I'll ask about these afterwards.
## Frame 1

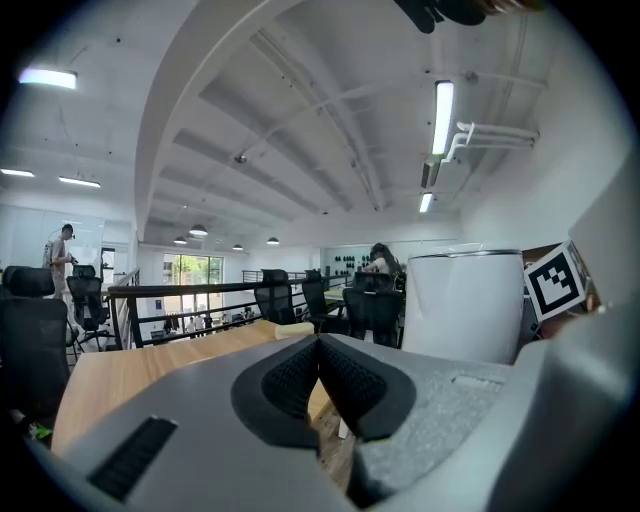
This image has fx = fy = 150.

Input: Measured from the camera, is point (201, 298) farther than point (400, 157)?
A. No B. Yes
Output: B
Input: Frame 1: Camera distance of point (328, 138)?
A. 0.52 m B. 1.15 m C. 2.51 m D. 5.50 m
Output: C
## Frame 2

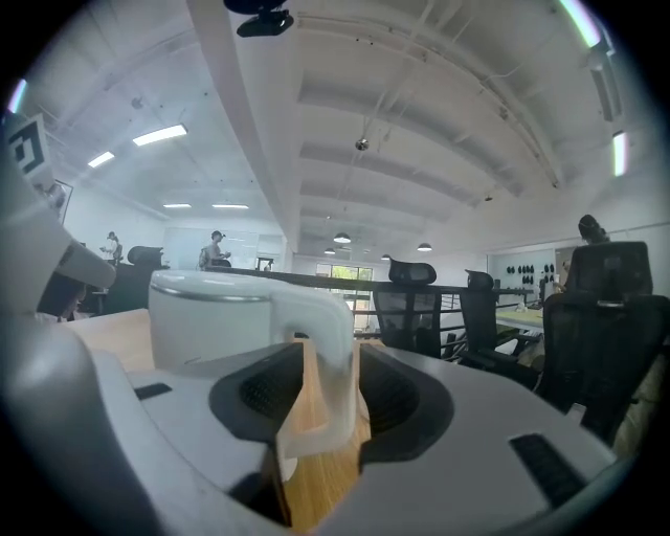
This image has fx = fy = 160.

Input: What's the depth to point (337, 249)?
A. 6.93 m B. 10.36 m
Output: A
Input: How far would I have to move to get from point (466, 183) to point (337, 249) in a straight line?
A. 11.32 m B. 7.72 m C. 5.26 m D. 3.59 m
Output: C
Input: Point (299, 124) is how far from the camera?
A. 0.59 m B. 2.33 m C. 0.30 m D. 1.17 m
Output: B
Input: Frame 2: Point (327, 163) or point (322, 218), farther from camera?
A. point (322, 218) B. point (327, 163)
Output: A
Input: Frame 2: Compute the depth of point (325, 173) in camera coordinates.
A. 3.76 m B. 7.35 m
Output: A
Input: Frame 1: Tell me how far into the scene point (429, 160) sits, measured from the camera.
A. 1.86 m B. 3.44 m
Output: A
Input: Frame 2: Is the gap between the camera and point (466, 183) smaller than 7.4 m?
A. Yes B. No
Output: A
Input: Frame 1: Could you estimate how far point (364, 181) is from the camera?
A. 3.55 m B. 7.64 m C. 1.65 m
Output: A
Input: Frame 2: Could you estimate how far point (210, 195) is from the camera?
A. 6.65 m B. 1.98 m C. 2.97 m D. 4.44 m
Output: D
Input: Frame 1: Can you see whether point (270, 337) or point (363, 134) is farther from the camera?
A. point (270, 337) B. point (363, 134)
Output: B
